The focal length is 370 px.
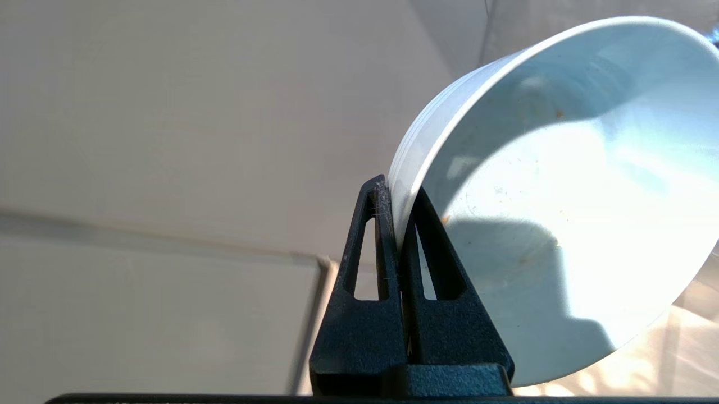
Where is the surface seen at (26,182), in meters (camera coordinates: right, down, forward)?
(-0.122, -0.009, 0.131)

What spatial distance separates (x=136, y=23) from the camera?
15.3 centimetres

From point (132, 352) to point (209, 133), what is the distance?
118 mm

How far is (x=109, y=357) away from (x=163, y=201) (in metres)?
0.077

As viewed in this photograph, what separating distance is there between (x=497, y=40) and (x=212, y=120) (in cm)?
72.5

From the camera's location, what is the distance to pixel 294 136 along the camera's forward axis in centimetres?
25.3

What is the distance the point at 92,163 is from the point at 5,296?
0.187 feet

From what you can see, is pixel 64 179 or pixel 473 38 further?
pixel 473 38

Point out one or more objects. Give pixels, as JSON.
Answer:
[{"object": "dish", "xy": [561, 185]}]

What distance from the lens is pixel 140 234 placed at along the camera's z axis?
171 millimetres

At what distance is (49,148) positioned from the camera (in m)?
0.136

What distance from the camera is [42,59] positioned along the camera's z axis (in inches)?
5.09

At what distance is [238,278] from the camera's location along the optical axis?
23.2 centimetres

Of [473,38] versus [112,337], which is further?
[473,38]

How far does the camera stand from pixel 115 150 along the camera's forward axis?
15.6cm

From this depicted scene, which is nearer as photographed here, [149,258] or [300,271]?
[149,258]

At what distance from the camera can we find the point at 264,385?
0.275 m

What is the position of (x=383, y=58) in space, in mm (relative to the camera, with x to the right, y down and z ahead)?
(22, -142, 347)
